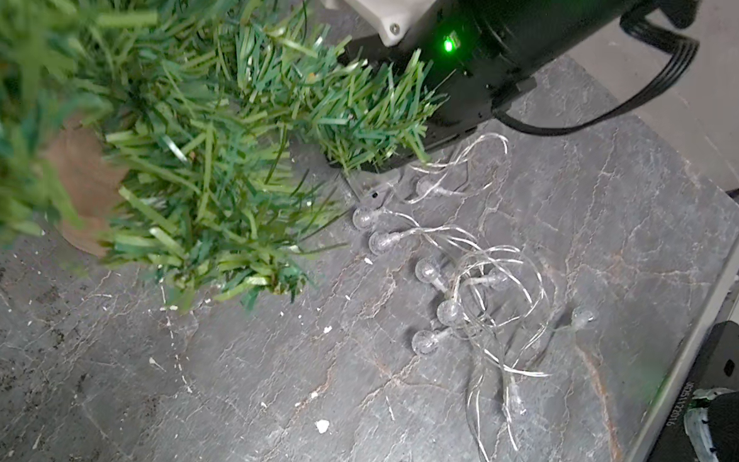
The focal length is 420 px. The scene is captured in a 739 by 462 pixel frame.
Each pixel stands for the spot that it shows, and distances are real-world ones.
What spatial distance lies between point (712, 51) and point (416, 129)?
480 mm

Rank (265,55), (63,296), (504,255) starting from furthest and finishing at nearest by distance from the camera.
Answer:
(504,255) → (63,296) → (265,55)

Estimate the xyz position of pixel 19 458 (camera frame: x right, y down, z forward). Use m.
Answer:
(-0.174, 0.107, 0.173)

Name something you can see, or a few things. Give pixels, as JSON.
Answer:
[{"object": "clear string light", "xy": [479, 304]}]

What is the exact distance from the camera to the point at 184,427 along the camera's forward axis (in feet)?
0.69

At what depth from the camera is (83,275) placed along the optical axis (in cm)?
22.1

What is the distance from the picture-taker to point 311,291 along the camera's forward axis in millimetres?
279

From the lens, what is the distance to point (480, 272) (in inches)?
13.49

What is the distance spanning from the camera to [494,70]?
22.1 centimetres

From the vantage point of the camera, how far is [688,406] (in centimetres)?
35.0

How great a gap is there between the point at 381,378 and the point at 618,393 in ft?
0.60

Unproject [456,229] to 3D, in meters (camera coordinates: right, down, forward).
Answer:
(0.062, 0.000, 0.345)

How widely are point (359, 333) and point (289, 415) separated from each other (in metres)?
0.07

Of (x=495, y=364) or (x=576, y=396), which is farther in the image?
(x=576, y=396)

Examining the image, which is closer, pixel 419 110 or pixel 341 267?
pixel 419 110

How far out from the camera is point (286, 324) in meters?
0.26

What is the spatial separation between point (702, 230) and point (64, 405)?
543 mm

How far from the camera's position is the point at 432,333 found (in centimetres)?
28.8
